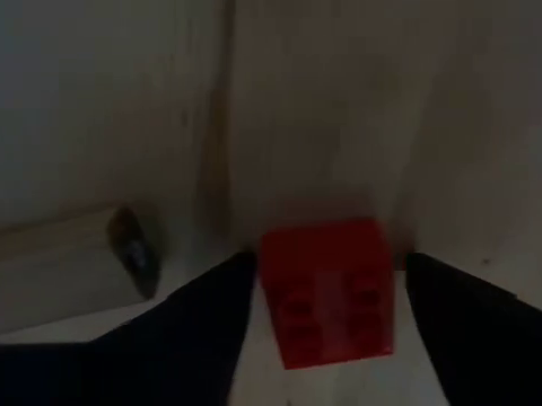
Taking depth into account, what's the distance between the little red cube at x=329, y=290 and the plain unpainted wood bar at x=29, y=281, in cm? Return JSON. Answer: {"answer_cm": 7.6}
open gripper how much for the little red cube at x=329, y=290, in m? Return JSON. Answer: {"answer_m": 0.031}
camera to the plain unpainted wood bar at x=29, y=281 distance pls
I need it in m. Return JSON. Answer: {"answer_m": 0.093}
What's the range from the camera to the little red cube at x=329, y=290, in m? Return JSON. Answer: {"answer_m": 0.087}
